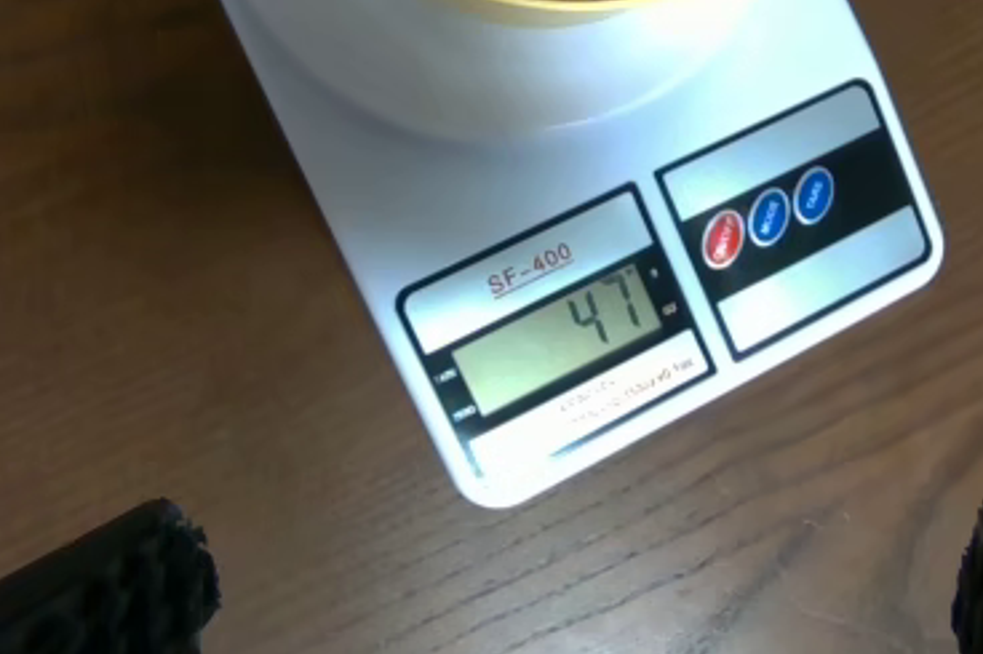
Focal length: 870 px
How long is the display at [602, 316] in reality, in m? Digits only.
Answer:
0.052
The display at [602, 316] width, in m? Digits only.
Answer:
0.018
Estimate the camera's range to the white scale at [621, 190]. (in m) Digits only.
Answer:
0.226
